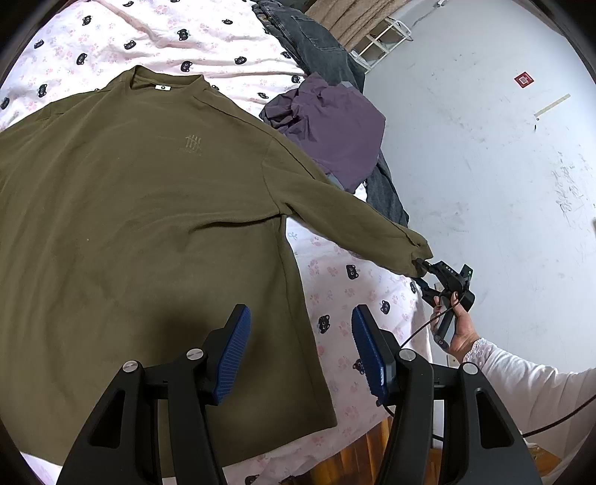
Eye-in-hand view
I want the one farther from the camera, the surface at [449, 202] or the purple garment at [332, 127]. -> That's the surface at [449, 202].
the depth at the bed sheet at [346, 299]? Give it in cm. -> 40.5 centimetres.
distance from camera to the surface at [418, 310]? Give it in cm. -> 50.5 centimetres or so.
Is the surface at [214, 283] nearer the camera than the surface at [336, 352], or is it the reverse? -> The surface at [214, 283] is closest.
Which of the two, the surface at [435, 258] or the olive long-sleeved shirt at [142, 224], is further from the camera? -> The surface at [435, 258] is further.
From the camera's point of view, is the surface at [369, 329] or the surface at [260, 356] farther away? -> It's the surface at [260, 356].
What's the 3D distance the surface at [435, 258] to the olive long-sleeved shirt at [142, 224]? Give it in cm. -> It comes to 135.4 centimetres.
